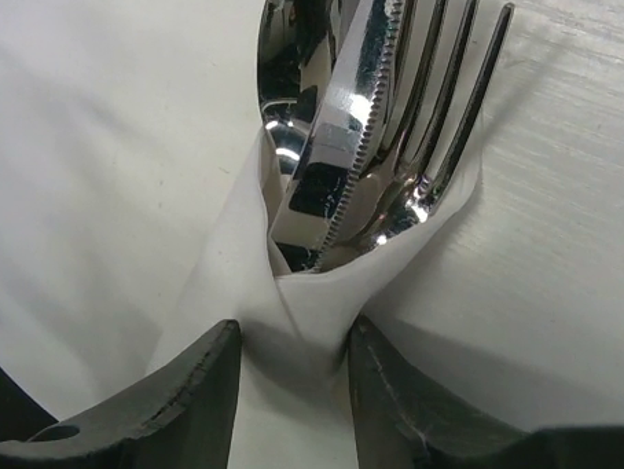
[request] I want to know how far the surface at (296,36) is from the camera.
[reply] About 11.8 centimeters.
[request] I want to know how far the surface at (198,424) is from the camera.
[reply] About 9.5 centimeters.
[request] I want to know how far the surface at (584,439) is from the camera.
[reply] About 3.2 centimeters.
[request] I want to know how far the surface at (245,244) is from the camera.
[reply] About 15.1 centimeters.
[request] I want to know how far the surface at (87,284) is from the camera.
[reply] About 24.2 centimeters.
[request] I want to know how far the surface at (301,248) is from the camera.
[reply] About 12.3 centimeters.
